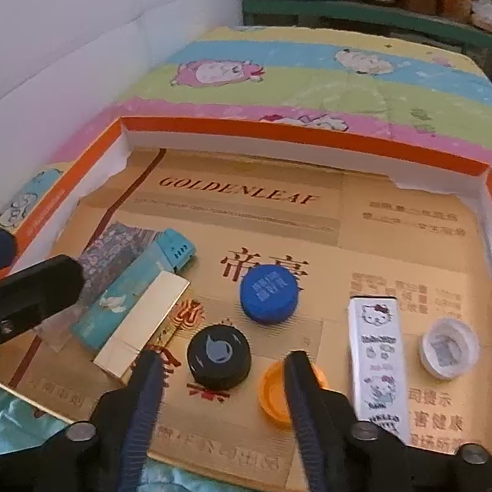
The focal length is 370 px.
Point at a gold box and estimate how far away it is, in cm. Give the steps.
Location: (143, 325)
Opposite edges: (128, 313), (167, 342)
Apparent size = √((167 - 128)² + (342 - 313)²) = 49 px
Physical size ≈ 2.4 cm
Depth = focal length × physical size / apparent size = 370 × 2.4 / 49 = 18.1 cm
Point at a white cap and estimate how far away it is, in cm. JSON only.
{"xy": [448, 349], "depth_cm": 15.4}
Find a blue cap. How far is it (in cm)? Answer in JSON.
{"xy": [267, 293], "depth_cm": 17.9}
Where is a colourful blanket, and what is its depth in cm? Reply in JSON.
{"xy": [293, 81], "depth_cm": 38.8}
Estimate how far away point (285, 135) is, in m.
0.26
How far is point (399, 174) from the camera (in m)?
0.25
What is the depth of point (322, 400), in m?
0.09
